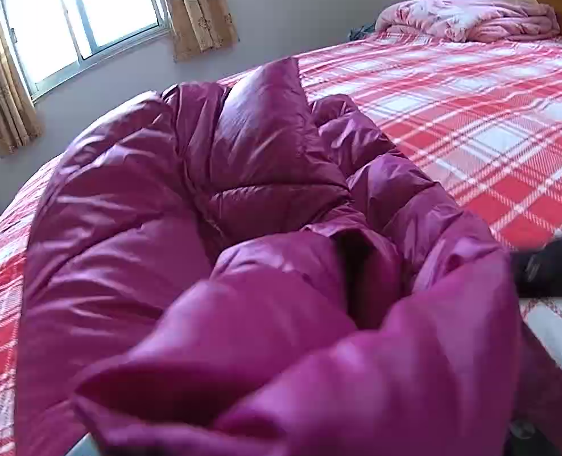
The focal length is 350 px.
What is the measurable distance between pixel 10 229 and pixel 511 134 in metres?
0.810

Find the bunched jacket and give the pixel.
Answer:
(252, 252)

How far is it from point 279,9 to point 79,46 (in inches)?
47.55

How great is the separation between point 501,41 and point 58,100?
214.6 cm

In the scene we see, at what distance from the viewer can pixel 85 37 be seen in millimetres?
1621

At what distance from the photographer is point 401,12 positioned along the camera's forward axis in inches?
40.71

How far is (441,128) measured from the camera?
1.134 ft

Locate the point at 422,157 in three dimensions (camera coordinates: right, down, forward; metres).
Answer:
(0.129, -0.066, 0.301)

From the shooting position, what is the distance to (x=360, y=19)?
76.59 inches

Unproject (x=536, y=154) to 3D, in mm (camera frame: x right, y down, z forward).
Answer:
(233, -73, 259)

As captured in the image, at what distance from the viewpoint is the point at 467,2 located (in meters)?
0.875

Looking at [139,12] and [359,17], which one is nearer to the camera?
[139,12]

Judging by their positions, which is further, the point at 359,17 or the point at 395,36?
the point at 359,17

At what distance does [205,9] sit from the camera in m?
1.628

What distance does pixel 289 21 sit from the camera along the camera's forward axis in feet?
6.118

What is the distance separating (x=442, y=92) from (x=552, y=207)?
308 millimetres

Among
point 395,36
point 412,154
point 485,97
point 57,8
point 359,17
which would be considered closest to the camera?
point 412,154

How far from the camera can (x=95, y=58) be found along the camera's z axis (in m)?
1.672
